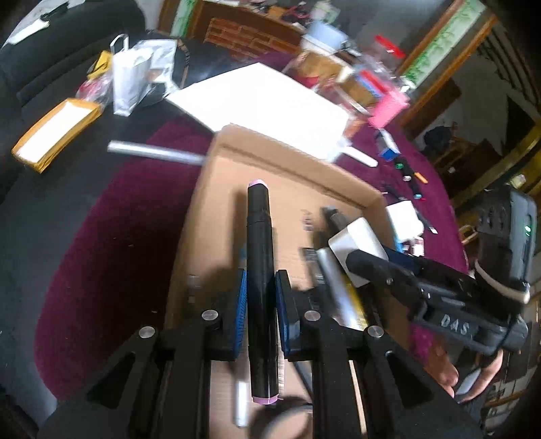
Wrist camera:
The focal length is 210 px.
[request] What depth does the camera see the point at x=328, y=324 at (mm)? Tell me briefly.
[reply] About 71 mm.
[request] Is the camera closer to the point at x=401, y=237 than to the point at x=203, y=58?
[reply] yes
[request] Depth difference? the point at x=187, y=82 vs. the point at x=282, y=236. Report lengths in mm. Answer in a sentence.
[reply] It's 532 mm deeper.
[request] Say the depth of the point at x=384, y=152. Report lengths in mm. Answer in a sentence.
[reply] Its depth is about 391 mm.
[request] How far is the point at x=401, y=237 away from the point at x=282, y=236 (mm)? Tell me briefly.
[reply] Around 197 mm.
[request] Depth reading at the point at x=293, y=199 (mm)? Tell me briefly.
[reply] Somewhere near 196 mm.
